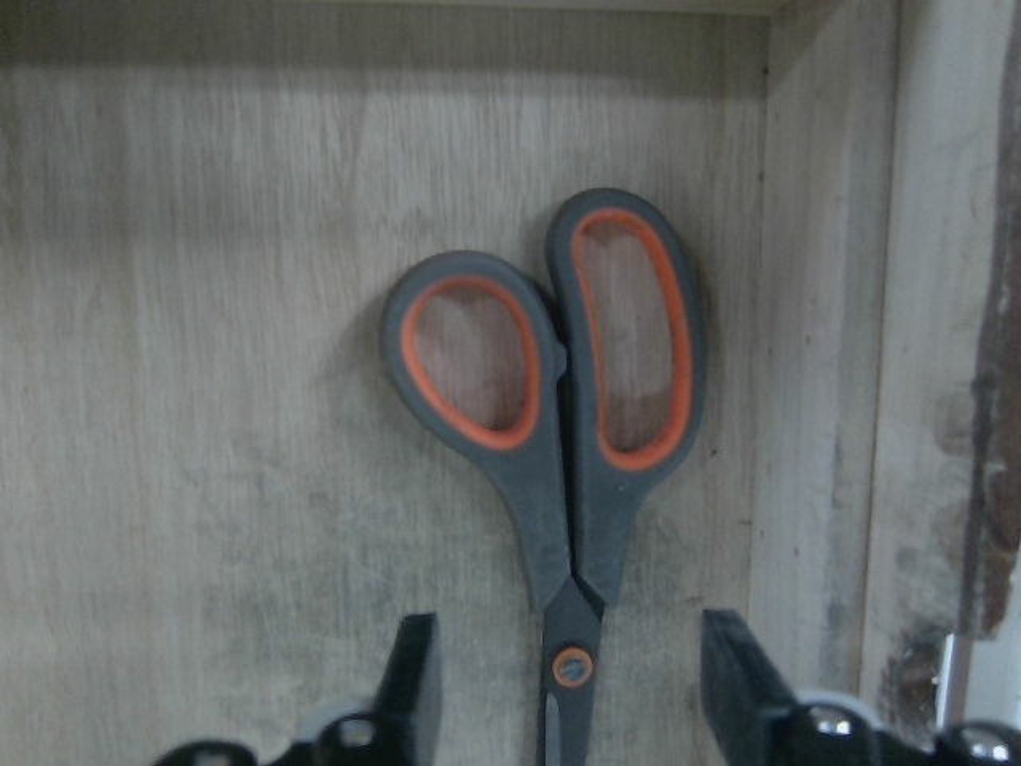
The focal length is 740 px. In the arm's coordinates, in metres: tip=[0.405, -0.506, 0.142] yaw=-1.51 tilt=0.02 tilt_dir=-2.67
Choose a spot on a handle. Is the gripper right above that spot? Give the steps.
Handle: pixel (611, 479)
Going straight down, the gripper lands at: (560, 600)
Gap right in the image ≈ 0.014 m
Gap up in the image ≈ 0.031 m
Image right, in the arm's axes = (cos(yaw), sin(yaw)) = (cos(-1.51), sin(-1.51)) = (0.061, -0.998)
Image up, in the arm's axes = (-sin(yaw), cos(yaw)) = (0.998, 0.061)
Move = gap right × image right + gap up × image up = 0.014 × (0.061, -0.998) + 0.031 × (0.998, 0.061) = (0.032, -0.012) m
Target = tip + move = (0.405, -0.506) + (0.032, -0.012) = (0.437, -0.518) m
Length of the move = √(0.032² + (-0.012)²) = 0.034 m
Lined up (within 0.02 m)? 0.034 ≥ 0.02, so no
